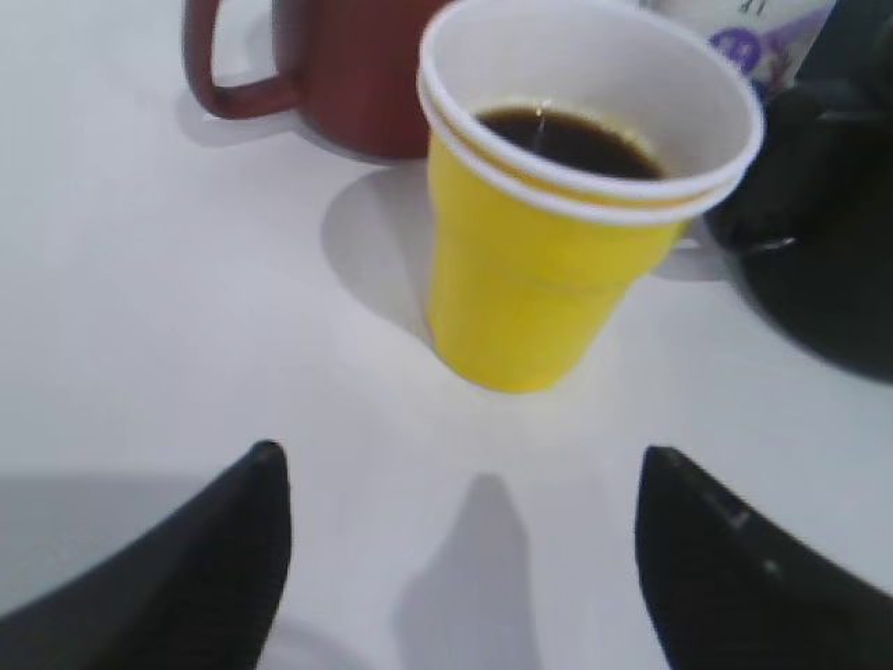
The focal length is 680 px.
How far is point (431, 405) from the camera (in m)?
0.18
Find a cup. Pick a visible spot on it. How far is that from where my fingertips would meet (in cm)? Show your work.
Where the fingertips would meet: pixel (462, 515), depth ≈ 12.0 cm
Cup: pixel (530, 293), depth ≈ 15.4 cm
Forward = object depth − fingertip depth = 15.4 − 12.0 = 3.4 cm
Right of the fingertips ≈ 1.6 cm
Down from the fingertips ≈ -3.9 cm
Total distance = √(forward² + right² + down²) = √(3.4² + 1.6² + (-3.9)²) = 5.4 cm
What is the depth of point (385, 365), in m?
0.19
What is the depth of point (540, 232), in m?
0.14
